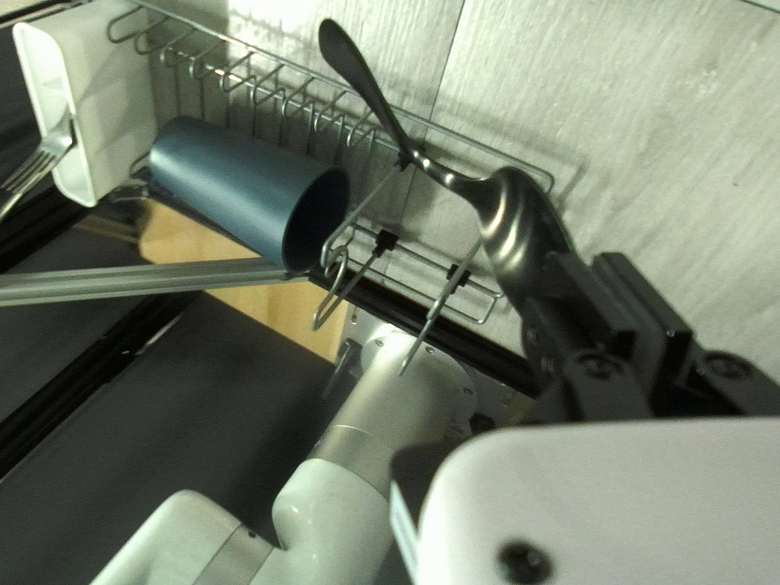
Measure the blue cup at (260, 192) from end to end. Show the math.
Physical span ~ 15.8 cm
Opposite edges: (155, 140), (334, 229)
Apparent span = sqrt((334 - 155)**2 + (229 - 140)**2) = 200 px
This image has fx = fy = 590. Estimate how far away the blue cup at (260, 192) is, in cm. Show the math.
Distance = focal length * physical span / apparent span = 590 * 15.8 / 200 = 46.6 cm
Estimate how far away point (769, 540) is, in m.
0.07
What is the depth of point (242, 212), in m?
0.44
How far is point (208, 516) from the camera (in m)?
0.41
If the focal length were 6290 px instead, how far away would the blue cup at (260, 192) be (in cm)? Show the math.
Distance = focal length * physical span / apparent span = 6290 * 15.8 / 200 = 496.9 cm
